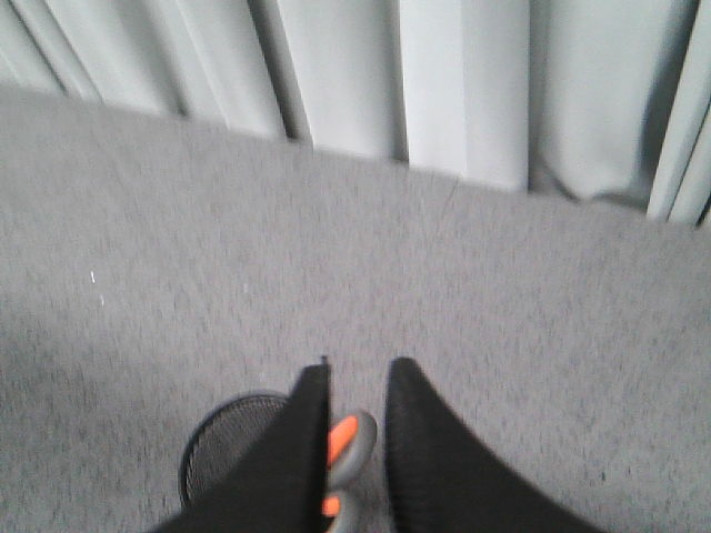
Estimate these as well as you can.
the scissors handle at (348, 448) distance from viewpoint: 27.3cm.
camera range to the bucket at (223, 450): 35.7cm.
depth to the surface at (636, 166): 53.9cm.
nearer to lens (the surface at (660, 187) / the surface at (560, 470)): The surface at (560, 470).
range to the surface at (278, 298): 51.1cm.
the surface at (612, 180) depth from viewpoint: 56.0cm.
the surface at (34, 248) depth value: 58.5cm.
